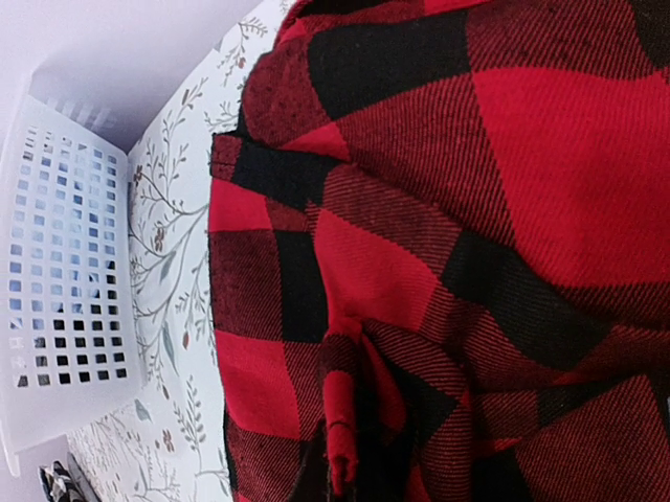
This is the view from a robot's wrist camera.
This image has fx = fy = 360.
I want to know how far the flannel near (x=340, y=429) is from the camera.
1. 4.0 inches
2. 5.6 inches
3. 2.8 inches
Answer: 3. 2.8 inches
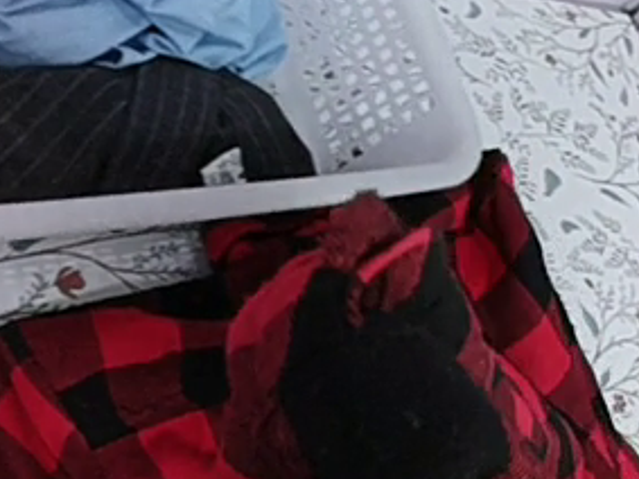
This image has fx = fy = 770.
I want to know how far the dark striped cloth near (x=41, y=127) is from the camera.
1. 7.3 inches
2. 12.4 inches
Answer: 2. 12.4 inches
